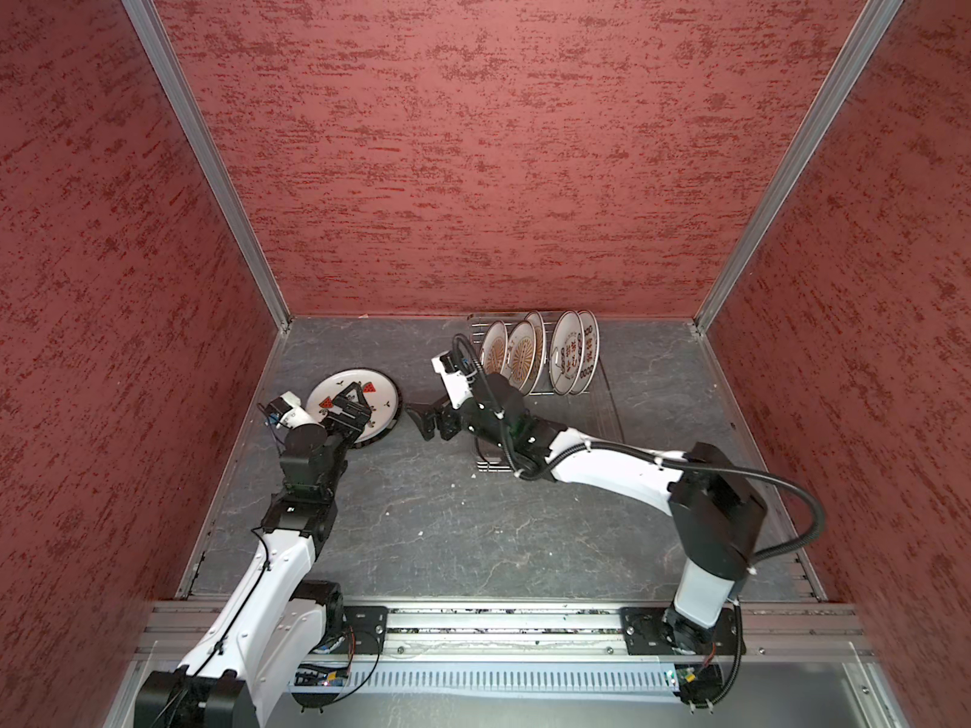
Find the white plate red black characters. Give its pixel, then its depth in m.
(567, 353), 1.058 m
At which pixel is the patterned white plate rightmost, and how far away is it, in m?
(591, 338), 1.012 m
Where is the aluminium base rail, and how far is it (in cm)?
(416, 629), 76.5 cm
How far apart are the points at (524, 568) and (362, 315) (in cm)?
80.6
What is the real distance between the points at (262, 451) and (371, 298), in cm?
49.3
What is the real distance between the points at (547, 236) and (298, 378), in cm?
71.6
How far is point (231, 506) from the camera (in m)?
0.90
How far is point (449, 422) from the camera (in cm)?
73.4
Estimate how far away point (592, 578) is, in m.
0.81
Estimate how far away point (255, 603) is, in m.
0.48
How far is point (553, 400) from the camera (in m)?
1.05
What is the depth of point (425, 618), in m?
0.78
